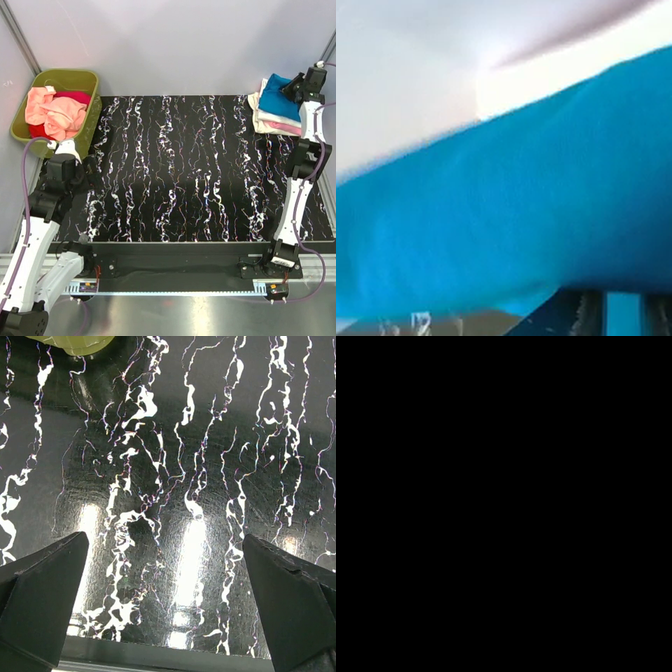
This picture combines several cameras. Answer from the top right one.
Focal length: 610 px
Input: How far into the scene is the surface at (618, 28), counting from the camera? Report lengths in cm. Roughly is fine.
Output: It's roughly 18cm from the lens.
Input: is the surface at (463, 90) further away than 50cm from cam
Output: No
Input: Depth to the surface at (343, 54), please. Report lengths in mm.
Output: I'd estimate 200mm.
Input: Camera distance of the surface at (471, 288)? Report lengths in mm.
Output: Around 127mm.
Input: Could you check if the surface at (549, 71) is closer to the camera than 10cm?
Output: No
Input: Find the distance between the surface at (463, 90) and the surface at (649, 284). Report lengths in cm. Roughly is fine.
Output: ~14cm
